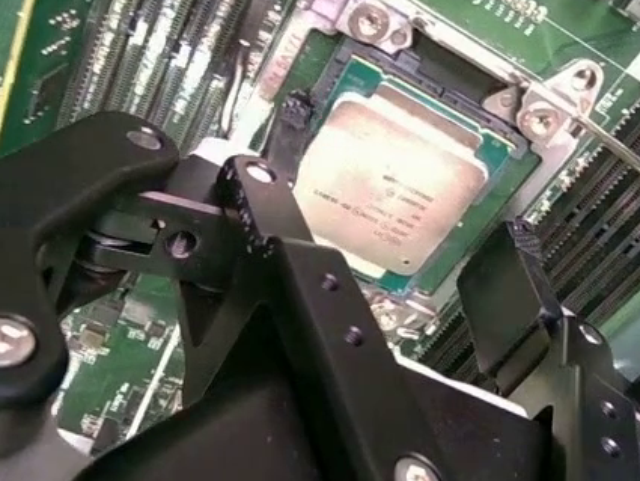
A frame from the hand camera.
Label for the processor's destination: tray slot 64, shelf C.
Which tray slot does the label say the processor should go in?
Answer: The label says it should go in tray slot 64.
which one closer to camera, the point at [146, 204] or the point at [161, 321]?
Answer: The point at [146, 204].
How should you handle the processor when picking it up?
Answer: Gently, by its edges
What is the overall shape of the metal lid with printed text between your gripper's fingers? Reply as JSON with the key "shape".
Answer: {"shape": "roughly square"}
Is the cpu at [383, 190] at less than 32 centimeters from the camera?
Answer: Yes.
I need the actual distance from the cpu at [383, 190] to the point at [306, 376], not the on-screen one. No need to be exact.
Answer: 8 centimeters.
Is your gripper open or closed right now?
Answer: Open
